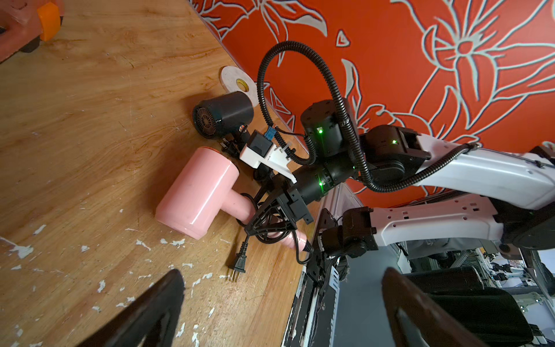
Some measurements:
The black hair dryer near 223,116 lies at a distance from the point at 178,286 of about 315 millimetres.
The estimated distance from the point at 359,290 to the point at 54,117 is 704 millimetres.
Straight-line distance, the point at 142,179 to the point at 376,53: 605 millimetres.
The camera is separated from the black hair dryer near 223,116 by 366 millimetres.
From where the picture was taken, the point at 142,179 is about 291 millimetres away.
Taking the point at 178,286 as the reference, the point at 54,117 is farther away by 158 millimetres.
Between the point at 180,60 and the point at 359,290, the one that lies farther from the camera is the point at 359,290.
